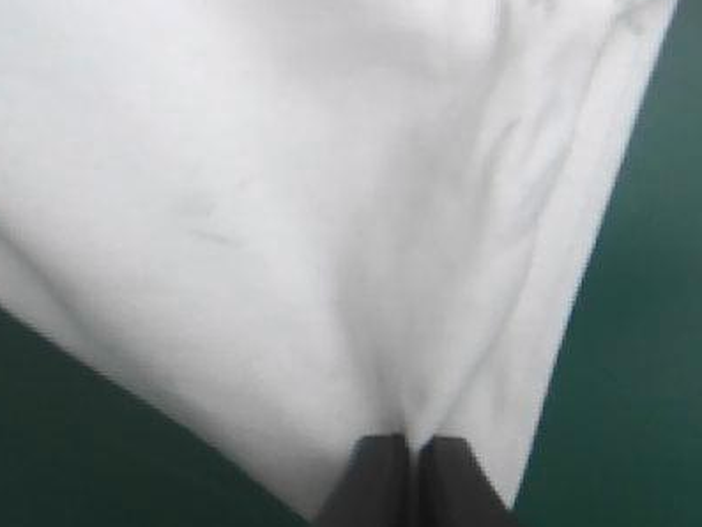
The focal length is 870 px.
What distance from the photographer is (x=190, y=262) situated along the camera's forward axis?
0.16 metres

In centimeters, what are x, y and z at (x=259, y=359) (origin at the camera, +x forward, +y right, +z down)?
(15.6, -1.6, 1.7)

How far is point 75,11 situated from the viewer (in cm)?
15.1

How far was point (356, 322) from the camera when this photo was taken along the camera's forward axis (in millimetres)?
154

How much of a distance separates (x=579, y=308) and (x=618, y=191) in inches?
0.89

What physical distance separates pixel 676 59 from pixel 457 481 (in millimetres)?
88

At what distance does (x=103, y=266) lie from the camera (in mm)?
155

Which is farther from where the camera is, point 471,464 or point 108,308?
point 108,308

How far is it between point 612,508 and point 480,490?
0.261 ft

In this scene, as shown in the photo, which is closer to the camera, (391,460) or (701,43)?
(391,460)

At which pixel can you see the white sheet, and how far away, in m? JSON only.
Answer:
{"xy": [283, 152], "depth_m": 0.155}

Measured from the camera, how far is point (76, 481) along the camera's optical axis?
0.589 ft

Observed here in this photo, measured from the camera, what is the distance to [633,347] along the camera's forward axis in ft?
0.53

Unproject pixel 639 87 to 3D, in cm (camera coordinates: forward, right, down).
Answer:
(14.8, 4.9, -3.0)

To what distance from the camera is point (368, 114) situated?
15.2cm

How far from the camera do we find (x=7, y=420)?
0.18m
